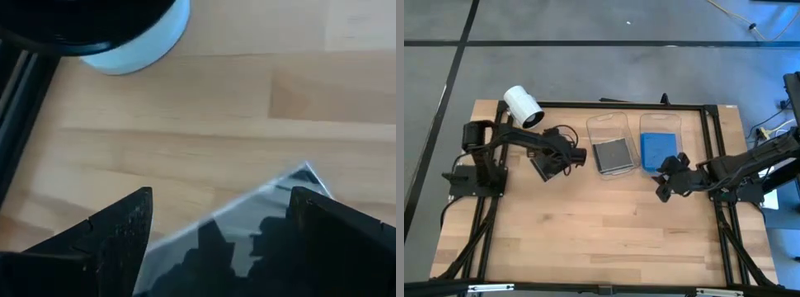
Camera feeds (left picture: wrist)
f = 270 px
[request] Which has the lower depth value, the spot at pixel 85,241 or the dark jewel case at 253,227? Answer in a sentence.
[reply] When the spot at pixel 85,241 and the dark jewel case at 253,227 are compared by distance to the camera, the closer is the spot at pixel 85,241.
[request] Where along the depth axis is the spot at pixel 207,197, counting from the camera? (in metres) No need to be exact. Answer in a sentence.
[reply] The distance between the lens and the spot at pixel 207,197 is 0.16 metres.
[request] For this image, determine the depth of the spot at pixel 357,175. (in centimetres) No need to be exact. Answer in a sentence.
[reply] In camera coordinates, the spot at pixel 357,175 has a depth of 15 centimetres.
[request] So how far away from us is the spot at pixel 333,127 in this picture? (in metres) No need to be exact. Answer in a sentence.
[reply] Relative to the camera, the spot at pixel 333,127 sits at a depth of 0.16 metres.
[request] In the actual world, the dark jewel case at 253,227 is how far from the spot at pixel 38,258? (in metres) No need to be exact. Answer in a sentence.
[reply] The distance separating the dark jewel case at 253,227 and the spot at pixel 38,258 is roughly 0.12 metres.
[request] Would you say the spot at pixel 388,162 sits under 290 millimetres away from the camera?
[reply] Yes.
